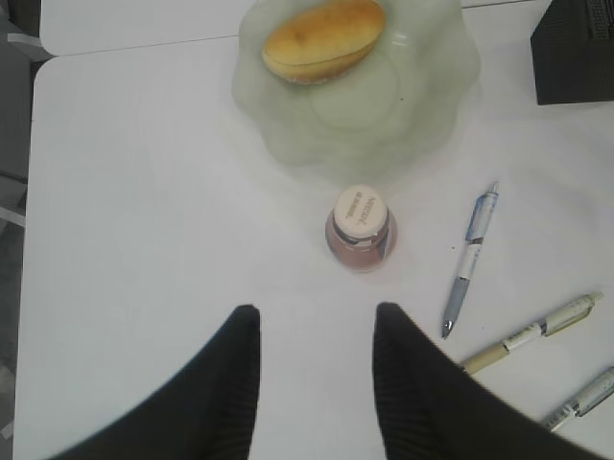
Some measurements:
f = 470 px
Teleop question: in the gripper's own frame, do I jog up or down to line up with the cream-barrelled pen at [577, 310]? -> down
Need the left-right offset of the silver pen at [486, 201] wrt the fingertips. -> 15.7 centimeters to the right
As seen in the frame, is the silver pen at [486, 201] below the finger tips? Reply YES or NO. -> NO
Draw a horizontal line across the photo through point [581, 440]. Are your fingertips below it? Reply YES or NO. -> NO
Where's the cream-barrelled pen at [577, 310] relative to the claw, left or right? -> right
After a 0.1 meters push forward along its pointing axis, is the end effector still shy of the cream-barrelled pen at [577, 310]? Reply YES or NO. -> YES
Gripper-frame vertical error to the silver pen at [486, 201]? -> 6.9 centimeters down
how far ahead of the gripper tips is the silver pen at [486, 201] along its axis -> approx. 30.2 centimeters
